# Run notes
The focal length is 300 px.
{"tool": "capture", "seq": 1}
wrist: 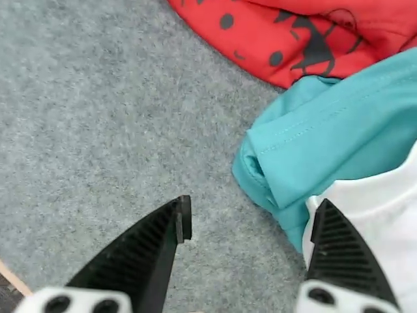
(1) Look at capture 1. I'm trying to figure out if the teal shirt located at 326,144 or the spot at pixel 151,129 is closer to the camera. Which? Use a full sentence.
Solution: Checking the teal shirt located at 326,144 against the spot at pixel 151,129, the one with less depth is the teal shirt located at 326,144.
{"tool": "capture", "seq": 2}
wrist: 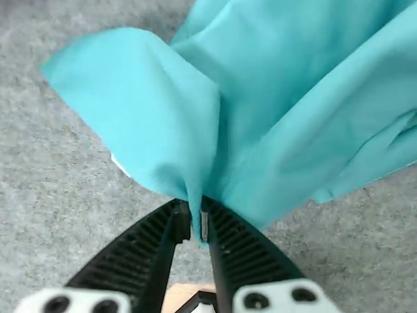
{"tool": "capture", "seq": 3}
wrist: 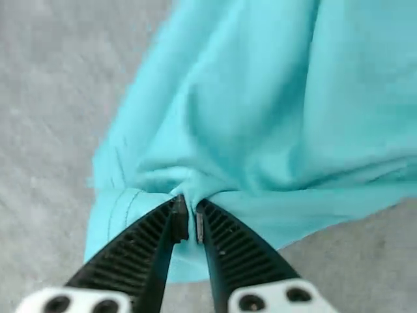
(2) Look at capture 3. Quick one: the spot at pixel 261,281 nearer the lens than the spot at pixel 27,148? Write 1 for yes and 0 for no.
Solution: 1
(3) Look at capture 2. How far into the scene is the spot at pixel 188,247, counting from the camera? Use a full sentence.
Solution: The depth of the spot at pixel 188,247 is 19.5 cm.
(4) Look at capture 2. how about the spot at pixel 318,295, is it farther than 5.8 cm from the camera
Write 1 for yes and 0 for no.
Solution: 1
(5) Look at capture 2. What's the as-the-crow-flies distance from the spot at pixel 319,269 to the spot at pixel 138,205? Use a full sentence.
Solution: Measured in 3D, the distance from the spot at pixel 319,269 to the spot at pixel 138,205 is 12.8 cm.
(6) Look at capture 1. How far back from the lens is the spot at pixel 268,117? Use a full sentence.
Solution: The depth at the spot at pixel 268,117 is 19.8 cm.
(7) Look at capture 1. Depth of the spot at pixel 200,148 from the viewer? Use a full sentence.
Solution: Seen from the camera, the spot at pixel 200,148 lies at a depth of 21.6 cm.
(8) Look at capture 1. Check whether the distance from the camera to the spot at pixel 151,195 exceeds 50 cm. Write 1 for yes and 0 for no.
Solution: 0
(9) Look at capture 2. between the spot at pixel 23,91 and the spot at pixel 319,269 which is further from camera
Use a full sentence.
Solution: Between the spot at pixel 23,91 and the spot at pixel 319,269, the object deeper in the scene is the spot at pixel 319,269.
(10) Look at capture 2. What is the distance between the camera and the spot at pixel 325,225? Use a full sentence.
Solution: The camera is separated from the spot at pixel 325,225 by 18.8 cm.
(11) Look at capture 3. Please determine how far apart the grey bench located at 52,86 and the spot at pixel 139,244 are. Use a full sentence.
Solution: The real-world distance between the grey bench located at 52,86 and the spot at pixel 139,244 is approximately 11.7 cm.
